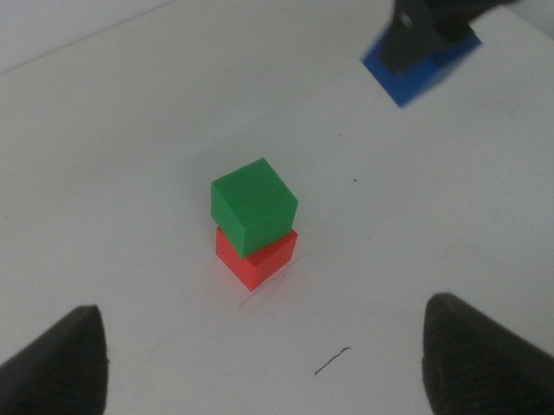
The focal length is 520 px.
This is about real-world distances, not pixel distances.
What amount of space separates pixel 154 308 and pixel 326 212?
192 millimetres

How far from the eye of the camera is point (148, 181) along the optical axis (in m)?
0.540

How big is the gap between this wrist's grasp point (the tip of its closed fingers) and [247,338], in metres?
0.341

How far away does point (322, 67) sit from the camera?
0.652m

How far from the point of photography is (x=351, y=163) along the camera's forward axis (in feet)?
1.855

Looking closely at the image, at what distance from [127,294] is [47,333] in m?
0.381

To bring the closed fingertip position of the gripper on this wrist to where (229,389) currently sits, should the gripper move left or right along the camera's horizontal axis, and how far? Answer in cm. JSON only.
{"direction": "left", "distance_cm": 3.8}

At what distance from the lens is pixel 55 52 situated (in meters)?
0.607

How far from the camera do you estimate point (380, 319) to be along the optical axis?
0.465 meters

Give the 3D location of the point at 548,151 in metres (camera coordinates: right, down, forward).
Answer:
(0.296, -0.061, 0.585)

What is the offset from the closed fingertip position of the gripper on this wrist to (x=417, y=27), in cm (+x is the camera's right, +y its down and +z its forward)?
(8.1, -13.3, 18.6)

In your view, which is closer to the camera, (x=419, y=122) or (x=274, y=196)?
(x=274, y=196)

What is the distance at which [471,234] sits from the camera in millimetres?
520

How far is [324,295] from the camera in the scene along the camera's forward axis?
475mm

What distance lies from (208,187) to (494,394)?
46.5 centimetres

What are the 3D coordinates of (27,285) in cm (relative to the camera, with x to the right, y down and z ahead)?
(-22.5, 7.0, 46.4)

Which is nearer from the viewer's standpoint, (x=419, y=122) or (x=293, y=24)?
(x=419, y=122)

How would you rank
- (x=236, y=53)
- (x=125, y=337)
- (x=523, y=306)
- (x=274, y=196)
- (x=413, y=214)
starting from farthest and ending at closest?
(x=236, y=53)
(x=413, y=214)
(x=523, y=306)
(x=125, y=337)
(x=274, y=196)

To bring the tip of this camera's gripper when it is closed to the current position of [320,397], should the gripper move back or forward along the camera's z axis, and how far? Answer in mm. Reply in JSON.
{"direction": "forward", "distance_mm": 306}

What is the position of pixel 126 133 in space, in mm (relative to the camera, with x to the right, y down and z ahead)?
(-168, -83, 576)

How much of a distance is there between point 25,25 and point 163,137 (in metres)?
0.184

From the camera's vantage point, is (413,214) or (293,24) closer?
(413,214)

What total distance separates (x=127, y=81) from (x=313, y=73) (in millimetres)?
225

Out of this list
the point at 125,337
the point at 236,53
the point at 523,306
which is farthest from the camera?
the point at 236,53

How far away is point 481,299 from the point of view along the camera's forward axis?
482mm

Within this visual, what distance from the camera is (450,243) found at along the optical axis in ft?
1.682

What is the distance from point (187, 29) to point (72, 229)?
1.059ft
